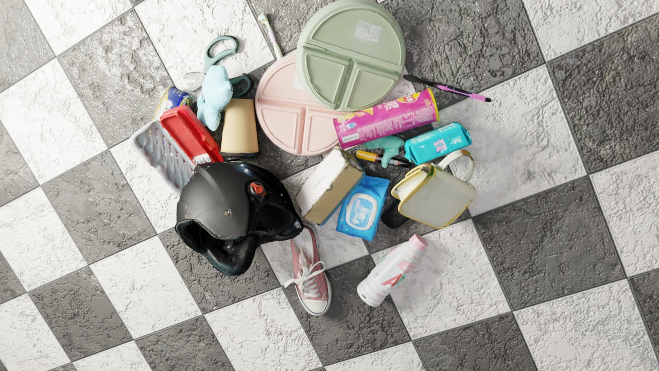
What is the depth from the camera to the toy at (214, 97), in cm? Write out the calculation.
Edges: (225, 68), (204, 125)
Physical size across the view ≈ 13.4 cm
Size in the image = sqrt((225 - 204)^2 + (125 - 68)^2) = 61 px
Focal length ≈ 470 px
Depth = focal length * physical size / size in the image = 470 * 13.4 / 61 = 103.2 cm
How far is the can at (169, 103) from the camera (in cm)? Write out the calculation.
Edges: (152, 118), (192, 98)
Physical size across the view ≈ 10.4 cm
Size in the image = sqrt((192 - 152)^2 + (118 - 98)^2) = 45 px
Depth = focal length * physical size / size in the image = 470 * 10.4 / 45 = 108.6 cm
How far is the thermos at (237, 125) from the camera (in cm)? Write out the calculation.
Edges: (235, 98), (240, 158)
Physical size across the view ≈ 13.6 cm
Size in the image = sqrt((240 - 235)^2 + (158 - 98)^2) = 60 px
Depth = focal length * physical size / size in the image = 470 * 13.6 / 60 = 106.5 cm
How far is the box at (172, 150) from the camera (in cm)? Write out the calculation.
Edges: (135, 132), (180, 193)
Physical size across the view ≈ 17.2 cm
Size in the image = sqrt((180 - 135)^2 + (193 - 132)^2) = 76 px
Depth = focal length * physical size / size in the image = 470 * 17.2 / 76 = 106.4 cm
